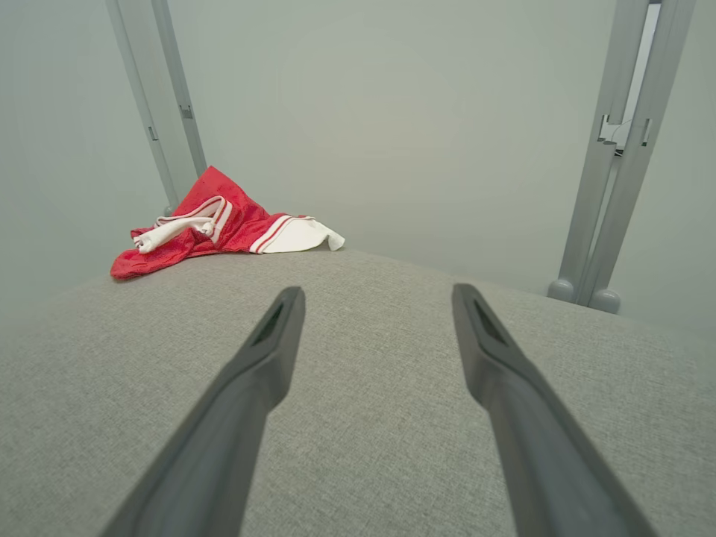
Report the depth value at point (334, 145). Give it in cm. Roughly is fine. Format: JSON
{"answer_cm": 77}
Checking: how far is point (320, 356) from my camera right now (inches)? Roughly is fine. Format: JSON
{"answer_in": 11}
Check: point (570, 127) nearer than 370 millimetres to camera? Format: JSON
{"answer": false}
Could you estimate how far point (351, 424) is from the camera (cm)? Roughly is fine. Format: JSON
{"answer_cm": 23}
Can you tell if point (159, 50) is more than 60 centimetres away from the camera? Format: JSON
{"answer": true}
